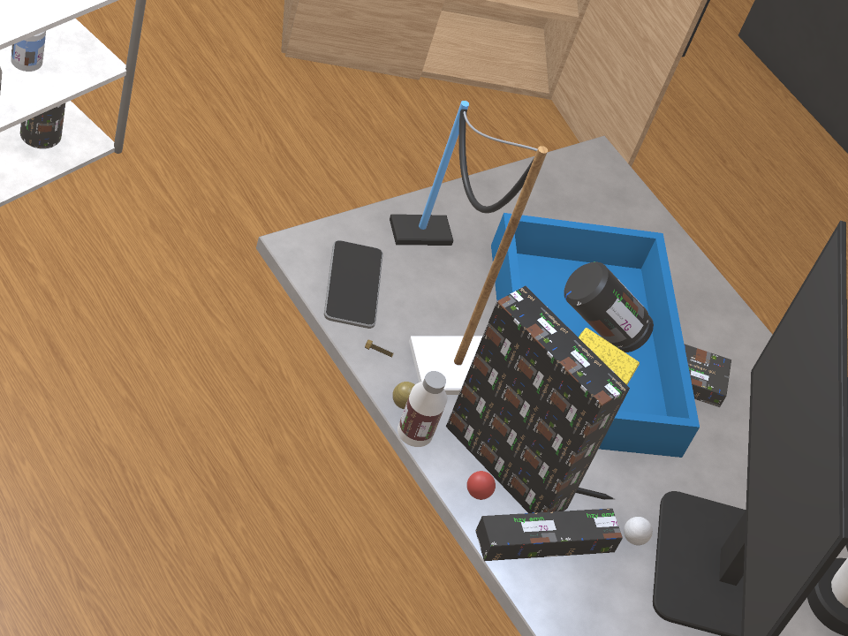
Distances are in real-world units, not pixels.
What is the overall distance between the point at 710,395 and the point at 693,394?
0.082ft

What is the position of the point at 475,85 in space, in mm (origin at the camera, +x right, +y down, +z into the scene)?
(116, -523, 4079)

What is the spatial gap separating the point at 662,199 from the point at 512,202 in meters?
1.13

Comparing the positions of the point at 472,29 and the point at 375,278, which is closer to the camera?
the point at 375,278

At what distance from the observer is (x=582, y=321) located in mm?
2784

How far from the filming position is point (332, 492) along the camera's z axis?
10.715ft

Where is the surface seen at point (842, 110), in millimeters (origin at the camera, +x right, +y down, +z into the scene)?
(970, -480, 4212)

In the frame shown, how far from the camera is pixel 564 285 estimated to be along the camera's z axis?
2.82 metres

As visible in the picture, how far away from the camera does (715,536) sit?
2.56 metres

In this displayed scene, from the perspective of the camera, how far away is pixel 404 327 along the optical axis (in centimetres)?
269.3

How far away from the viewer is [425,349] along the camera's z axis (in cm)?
265.5

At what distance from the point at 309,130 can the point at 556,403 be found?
1.62m

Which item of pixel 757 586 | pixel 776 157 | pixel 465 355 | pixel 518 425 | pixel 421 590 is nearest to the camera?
pixel 757 586

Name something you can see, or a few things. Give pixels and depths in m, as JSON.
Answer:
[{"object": "box", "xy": [707, 375], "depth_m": 2.734}]

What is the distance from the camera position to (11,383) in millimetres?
3253

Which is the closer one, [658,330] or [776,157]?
[658,330]

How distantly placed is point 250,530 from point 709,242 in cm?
130.9

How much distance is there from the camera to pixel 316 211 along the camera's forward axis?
3.71 metres
